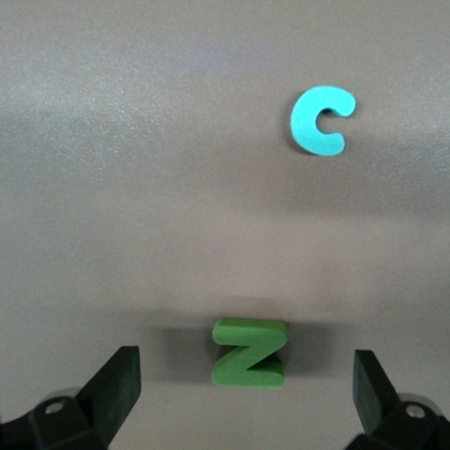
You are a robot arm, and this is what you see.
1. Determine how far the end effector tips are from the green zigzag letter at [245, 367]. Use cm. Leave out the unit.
0.8
